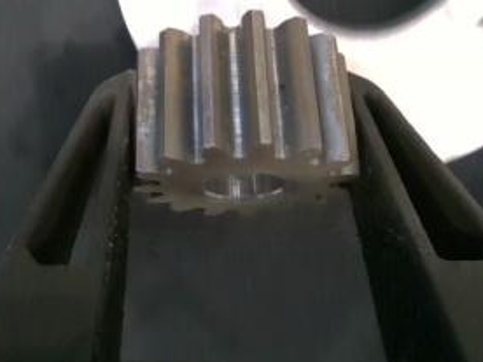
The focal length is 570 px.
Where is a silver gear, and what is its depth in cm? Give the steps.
Position in the image: (245, 133)
Edge pixels: (136, 120), (349, 102)
Span in the image = √((349 − 136)² + (120 − 102)²) = 214 px
True span ≈ 3.8 cm
Distance from the camera = focal length × true span ÷ span in the image = 570 × 3.8 ÷ 214 = 10.1 cm
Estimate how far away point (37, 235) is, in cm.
7.9
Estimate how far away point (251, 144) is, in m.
0.093
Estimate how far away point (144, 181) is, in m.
0.104
